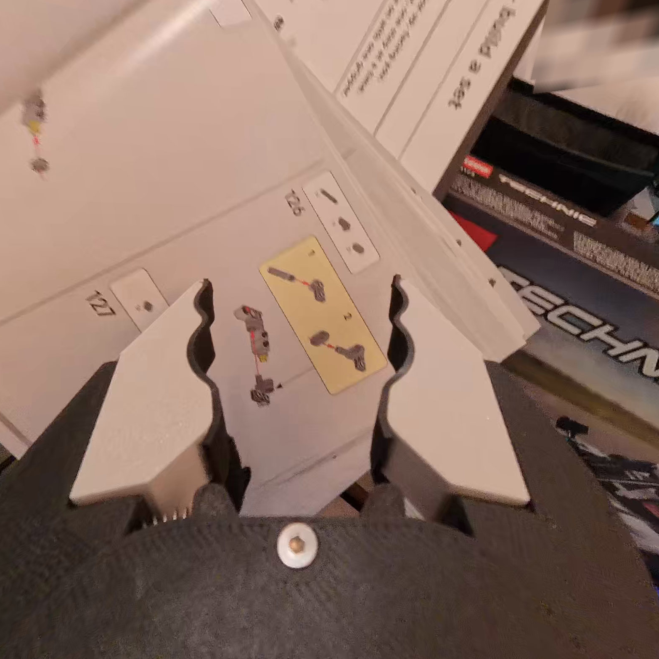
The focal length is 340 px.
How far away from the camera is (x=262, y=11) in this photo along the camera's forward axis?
17.3 cm

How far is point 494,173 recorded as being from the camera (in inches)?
8.29

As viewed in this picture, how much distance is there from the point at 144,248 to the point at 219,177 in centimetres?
4.9

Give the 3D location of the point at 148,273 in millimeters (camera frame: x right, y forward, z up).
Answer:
(-84, 149, 26)

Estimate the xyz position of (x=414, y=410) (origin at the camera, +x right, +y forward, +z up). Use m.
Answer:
(0.019, 0.078, -0.018)

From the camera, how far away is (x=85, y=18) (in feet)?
0.470

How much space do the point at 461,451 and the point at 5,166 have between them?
193 millimetres

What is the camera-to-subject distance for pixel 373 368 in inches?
7.24

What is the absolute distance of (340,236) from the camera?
0.172 meters

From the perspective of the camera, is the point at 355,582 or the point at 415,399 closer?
the point at 355,582

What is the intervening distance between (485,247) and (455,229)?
0.064 ft

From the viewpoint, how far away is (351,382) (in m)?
0.183

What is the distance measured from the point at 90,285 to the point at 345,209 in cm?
12.5

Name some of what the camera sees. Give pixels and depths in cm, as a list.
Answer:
- printed sheet (444, 17): 17.0 cm
- open booklet page (160, 178): 14.7 cm
- black lego set box (596, 287): 17.1 cm

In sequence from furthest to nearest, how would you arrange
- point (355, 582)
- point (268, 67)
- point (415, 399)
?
point (268, 67)
point (415, 399)
point (355, 582)

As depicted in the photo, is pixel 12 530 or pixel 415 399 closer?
pixel 12 530

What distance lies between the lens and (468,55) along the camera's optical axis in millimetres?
170

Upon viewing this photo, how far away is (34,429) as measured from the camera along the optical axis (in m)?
0.138
